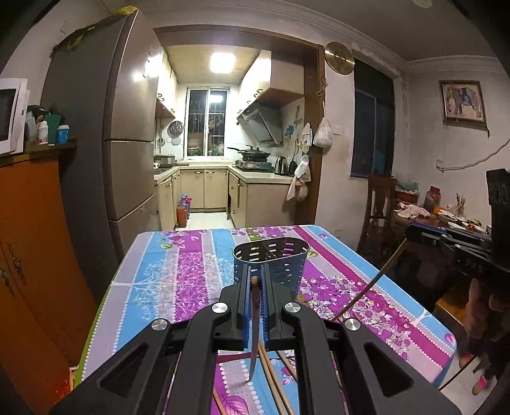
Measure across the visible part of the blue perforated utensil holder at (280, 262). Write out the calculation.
True size ~ 14.0 cm
Edge pixels: (232, 251), (302, 270)
Size in pixels = sqrt((302 - 232)**2 + (270 - 251)**2) = 73 px
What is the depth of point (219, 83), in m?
2.990
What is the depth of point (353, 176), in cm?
172.2
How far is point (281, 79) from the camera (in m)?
1.524
